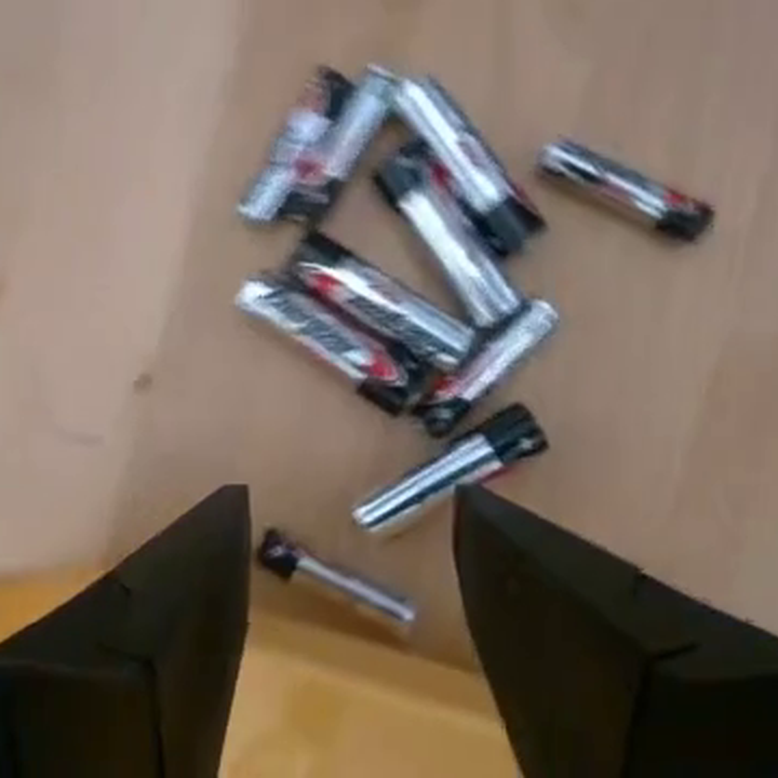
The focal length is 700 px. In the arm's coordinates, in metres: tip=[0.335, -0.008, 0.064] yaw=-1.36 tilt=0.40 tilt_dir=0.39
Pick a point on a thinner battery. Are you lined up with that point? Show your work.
Thinner battery: pixel (374, 364)
Going straight down, the gripper lands at: (363, 482)
Gap right in the picture ≈ 0.002 m
Gap up in the picture ≈ 0.029 m
Picture right, in the arm's axes = (cos(yaw), sin(yaw)) = (cos(-1.36), sin(-1.36)) = (0.209, -0.978)
Picture up, in the arm's axes = (-sin(yaw), cos(yaw)) = (0.978, 0.209)
Move = gap right × picture right + gap up × picture up = 0.002 × (0.209, -0.978) + 0.029 × (0.978, 0.209) = (0.029, 0.004) m
Goal = tip + move = (0.335, -0.008) + (0.029, 0.004) = (0.364, -0.004) m
Distance to move = √(0.029² + 0.004²) = 0.029 m
Lined up (within 0.02 m)? 0.029 ≥ 0.02, so no
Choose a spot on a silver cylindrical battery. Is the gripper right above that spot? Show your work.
Silver cylindrical battery: pixel (504, 439)
Going straight down, the gripper lands at: (363, 482)
Gap right in the picture ≈ 0.034 m
Gap up in the picture ≈ 0.010 m
Picture right, in the arm's axes = (cos(yaw), sin(yaw)) = (cos(-1.36), sin(-1.36)) = (0.209, -0.978)
Picture up, in the arm's axes = (-sin(yaw), cos(yaw)) = (0.978, 0.209)
Move = gap right × picture right + gap up × picture up = 0.034 × (0.209, -0.978) + 0.010 × (0.978, 0.209) = (0.017, -0.031) m
Goal = tip + move = (0.335, -0.008) + (0.017, -0.031) = (0.352, -0.039) m
Distance to move = √(0.017² + (-0.031)²) = 0.035 m
Lined up (within 0.02 m)? 0.035 ≥ 0.02, so no
